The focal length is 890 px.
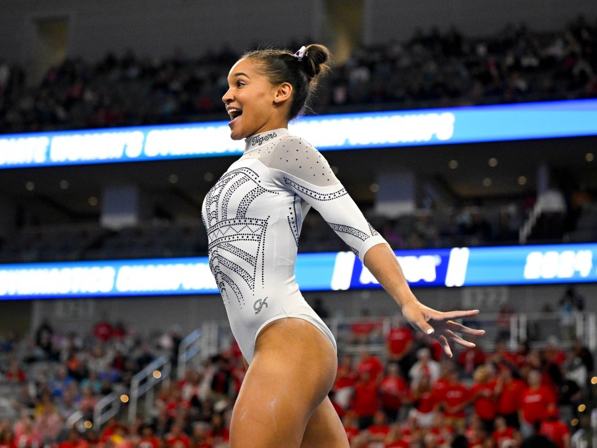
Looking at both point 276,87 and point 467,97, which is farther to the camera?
point 467,97

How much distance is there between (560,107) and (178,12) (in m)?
14.1

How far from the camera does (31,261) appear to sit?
76.2 feet

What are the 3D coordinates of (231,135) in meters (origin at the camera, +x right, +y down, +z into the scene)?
(-0.24, -0.31, 3.15)

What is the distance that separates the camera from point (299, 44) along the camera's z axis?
26.2 meters

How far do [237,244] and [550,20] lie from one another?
24.5 meters

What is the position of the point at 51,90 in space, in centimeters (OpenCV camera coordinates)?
(-747, -402, 2702)

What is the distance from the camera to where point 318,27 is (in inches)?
1092

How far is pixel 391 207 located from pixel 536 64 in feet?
17.0

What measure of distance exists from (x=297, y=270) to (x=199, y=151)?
169 inches

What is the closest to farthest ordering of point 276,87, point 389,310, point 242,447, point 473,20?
point 242,447 < point 276,87 < point 389,310 < point 473,20

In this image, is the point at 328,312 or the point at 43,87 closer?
the point at 328,312

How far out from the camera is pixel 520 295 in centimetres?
2103

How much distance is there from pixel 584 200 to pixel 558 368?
33.6 feet

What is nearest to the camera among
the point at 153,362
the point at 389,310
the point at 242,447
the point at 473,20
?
the point at 242,447

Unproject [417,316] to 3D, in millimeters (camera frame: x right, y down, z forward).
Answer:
(349, 271, 2625)

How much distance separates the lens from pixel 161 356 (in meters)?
18.3

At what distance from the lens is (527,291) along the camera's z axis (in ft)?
69.4

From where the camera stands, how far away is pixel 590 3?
2544 centimetres

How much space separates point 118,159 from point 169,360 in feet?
24.4

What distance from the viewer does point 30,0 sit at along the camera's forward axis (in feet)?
100

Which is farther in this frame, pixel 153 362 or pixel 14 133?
pixel 14 133

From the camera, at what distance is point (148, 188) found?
2701cm
